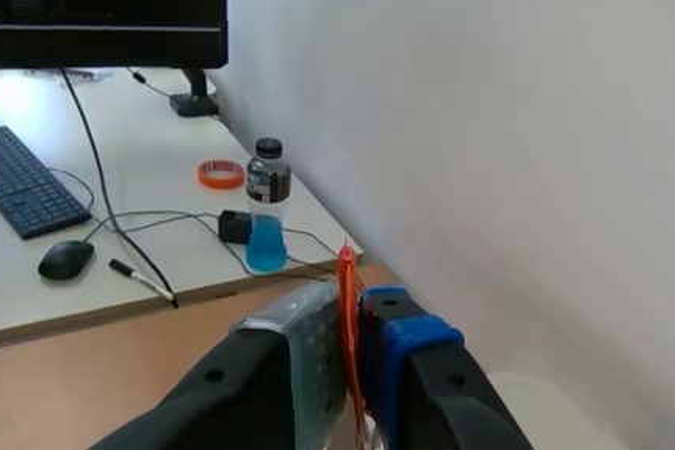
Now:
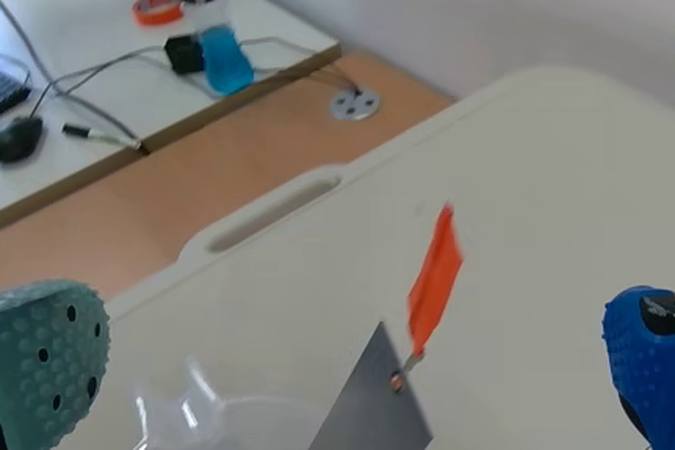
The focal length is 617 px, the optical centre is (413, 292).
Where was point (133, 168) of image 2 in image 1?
[160, 317]
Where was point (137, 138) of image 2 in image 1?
[171, 291]
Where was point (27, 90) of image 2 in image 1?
[88, 216]
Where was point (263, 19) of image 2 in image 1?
[305, 212]
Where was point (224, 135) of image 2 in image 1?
[247, 309]
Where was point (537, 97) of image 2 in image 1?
[516, 396]
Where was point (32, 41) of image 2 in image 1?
[104, 172]
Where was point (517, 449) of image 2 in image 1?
out of view
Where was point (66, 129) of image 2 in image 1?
[113, 264]
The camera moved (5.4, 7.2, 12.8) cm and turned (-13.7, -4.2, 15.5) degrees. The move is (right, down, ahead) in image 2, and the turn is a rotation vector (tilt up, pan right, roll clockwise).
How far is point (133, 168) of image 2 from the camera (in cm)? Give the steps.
In image 1: (160, 317)
Lens distortion: small
Without the rotation = (160, 317) rotated by (13.7, 4.2, -15.5) degrees = (205, 231)
Parallax in x = 205 - 133 = 72 px
Pixels from centre = 205 - 413 = -208 px
Depth = (focal length · move right - pixels from centre · move ahead) / parallax = (617 · 5.4 - (-208) · 12.8) / 72 = (3331.8 - (-2662.4)) / 72 = 5994.2 / 72 = 83.3 cm
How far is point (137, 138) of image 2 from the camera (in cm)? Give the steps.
In image 1: (171, 291)
Lens distortion: small
Without the rotation = (171, 291) rotated by (13.7, 4.2, -15.5) degrees = (207, 204)
Parallax in x = 207 - 137 = 70 px
Pixels from centre = 207 - 413 = -206 px
Depth = (focal length · move right - pixels from centre · move ahead) / parallax = (617 · 5.4 - (-206) · 12.8) / 70 = (3331.8 - (-2636.8)) / 70 = 5968.6 / 70 = 85.3 cm
